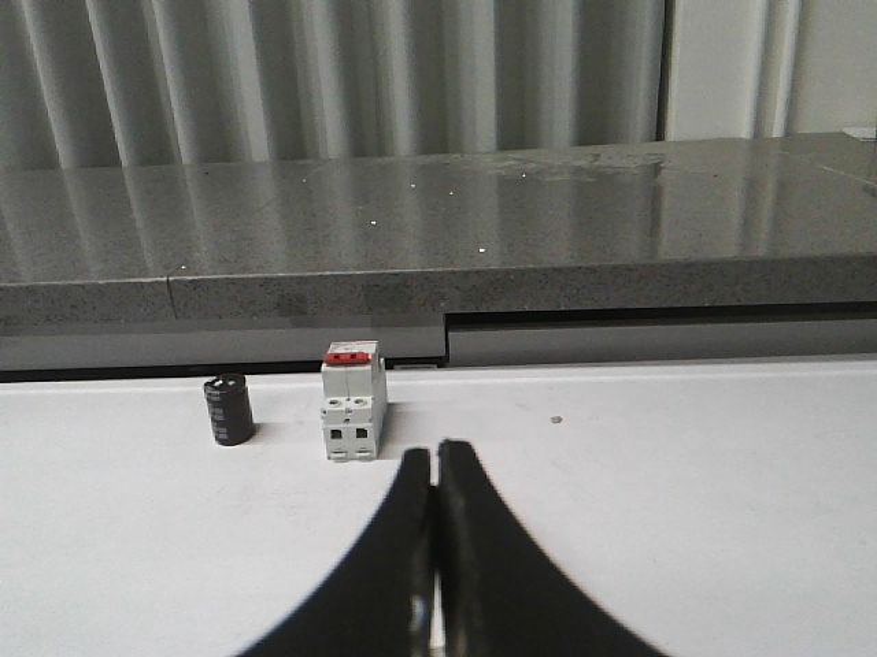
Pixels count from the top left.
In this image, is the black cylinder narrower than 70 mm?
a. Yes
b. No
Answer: a
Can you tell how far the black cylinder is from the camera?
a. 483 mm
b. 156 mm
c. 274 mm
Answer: a
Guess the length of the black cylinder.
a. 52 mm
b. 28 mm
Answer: a
